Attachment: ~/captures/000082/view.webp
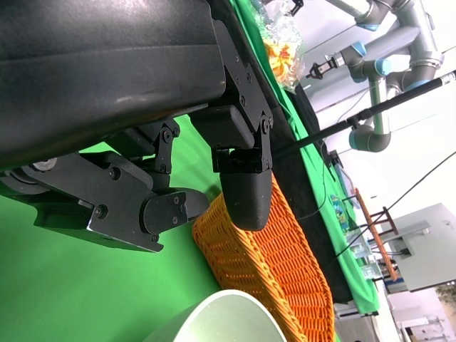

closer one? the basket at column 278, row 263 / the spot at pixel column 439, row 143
The basket at column 278, row 263
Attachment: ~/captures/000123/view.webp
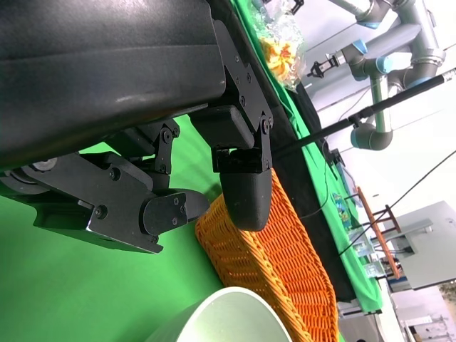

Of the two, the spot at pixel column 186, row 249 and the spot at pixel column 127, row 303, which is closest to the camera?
The spot at pixel column 127, row 303
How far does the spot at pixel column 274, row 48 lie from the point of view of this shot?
82.6 cm
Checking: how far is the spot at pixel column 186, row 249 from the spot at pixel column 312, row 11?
178.5 cm
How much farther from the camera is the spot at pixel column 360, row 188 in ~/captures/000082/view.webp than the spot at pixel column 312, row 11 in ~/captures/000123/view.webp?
38.6 cm
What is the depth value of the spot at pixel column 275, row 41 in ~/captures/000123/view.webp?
82.6 cm
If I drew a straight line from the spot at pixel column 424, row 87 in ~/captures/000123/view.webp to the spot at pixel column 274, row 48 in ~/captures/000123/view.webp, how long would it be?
41.6 cm
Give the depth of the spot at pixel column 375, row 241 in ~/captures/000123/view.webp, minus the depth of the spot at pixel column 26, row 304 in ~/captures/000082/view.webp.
89.9 cm
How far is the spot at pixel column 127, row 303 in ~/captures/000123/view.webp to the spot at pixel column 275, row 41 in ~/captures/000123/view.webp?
80.1 cm
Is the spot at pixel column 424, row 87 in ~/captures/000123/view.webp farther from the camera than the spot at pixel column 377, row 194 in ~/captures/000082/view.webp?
No
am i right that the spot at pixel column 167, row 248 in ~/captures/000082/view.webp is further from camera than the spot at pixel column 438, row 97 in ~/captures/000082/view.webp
No
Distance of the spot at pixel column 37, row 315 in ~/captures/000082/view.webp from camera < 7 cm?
No
